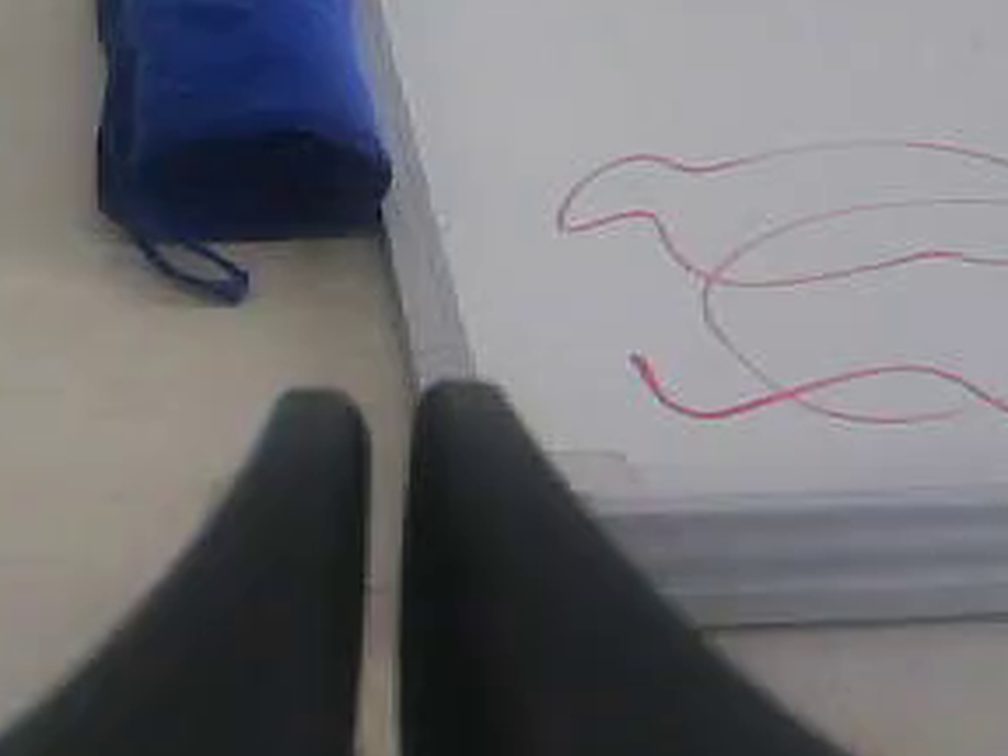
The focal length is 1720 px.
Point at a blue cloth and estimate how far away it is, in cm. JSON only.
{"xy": [236, 47], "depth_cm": 44.8}
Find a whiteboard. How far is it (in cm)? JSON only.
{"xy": [964, 71], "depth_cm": 53.9}
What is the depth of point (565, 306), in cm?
42.9
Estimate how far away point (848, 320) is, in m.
0.43
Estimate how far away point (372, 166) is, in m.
0.44
